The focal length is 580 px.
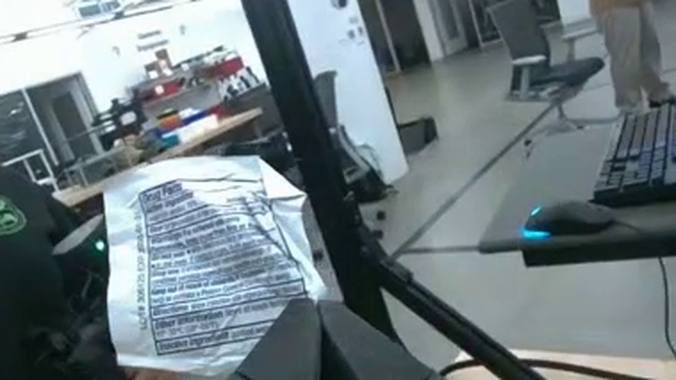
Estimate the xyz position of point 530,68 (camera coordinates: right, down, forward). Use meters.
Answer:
(1.385, -0.878, 4.518)

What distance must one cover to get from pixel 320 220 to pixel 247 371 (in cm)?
53.6

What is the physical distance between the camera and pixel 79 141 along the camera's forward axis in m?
4.533

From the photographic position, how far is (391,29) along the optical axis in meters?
5.307

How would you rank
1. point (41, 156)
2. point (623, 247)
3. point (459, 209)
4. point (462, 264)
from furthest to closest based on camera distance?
point (41, 156) → point (459, 209) → point (462, 264) → point (623, 247)

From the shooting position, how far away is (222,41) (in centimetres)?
501.3

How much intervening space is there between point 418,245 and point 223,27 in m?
2.669

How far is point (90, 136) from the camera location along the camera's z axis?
4.554m

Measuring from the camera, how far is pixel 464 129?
17.392 feet

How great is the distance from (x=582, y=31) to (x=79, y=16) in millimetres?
4043

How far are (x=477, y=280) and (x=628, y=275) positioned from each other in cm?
67.3

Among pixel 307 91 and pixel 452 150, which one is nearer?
pixel 307 91

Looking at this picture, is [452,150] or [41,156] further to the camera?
[452,150]

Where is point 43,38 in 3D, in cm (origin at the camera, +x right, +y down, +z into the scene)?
(-234.2, -121.3, 440.5)

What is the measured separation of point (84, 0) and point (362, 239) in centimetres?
472.6

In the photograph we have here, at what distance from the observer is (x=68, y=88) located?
4.518 meters

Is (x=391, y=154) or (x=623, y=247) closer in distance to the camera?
(x=623, y=247)

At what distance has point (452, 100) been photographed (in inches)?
211.63

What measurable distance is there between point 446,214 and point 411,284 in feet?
11.057

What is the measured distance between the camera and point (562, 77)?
14.641ft

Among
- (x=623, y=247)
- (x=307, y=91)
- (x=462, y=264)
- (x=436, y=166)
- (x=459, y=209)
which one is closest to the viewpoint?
(x=307, y=91)

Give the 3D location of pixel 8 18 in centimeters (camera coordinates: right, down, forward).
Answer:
(-254.5, -132.9, 423.7)

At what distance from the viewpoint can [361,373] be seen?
75 mm
